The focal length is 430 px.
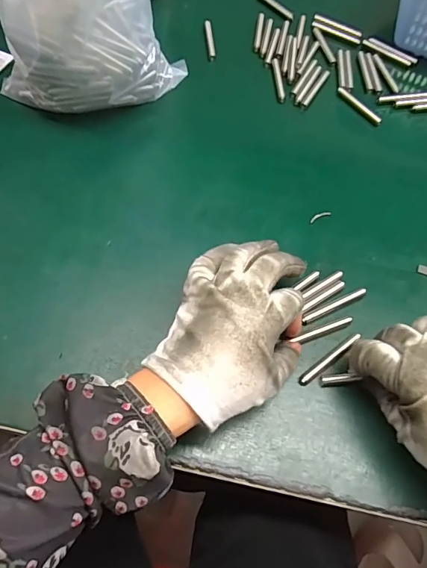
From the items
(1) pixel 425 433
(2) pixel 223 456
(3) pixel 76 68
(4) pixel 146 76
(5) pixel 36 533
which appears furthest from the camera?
(4) pixel 146 76

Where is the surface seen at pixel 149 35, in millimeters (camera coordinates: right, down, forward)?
(-59, -228, 397)

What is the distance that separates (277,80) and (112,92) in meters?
0.177

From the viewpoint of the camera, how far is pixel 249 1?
520mm

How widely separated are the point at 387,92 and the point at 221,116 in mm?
180

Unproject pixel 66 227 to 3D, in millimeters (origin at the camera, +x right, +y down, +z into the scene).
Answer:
(-130, -50, 383)

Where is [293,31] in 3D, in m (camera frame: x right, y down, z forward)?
(0.091, -0.289, 0.495)

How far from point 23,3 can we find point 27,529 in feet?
1.180

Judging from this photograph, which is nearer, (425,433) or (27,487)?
(27,487)

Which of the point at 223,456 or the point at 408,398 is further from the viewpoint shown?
the point at 223,456

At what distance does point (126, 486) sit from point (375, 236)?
0.909 feet

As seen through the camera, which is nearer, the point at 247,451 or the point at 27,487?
the point at 27,487

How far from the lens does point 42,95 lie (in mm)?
403

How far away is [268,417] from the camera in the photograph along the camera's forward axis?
1.004 ft

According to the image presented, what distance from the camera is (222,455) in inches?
11.53

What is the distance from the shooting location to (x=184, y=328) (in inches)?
11.30

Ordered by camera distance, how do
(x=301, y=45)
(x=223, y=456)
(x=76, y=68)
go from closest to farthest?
(x=223, y=456) < (x=76, y=68) < (x=301, y=45)

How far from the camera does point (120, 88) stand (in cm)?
39.5

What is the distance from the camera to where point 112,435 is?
235 mm

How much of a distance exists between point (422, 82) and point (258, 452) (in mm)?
420

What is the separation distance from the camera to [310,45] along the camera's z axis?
1.585 feet

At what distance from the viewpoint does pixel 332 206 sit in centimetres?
39.0

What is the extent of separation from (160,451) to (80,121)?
35.8cm
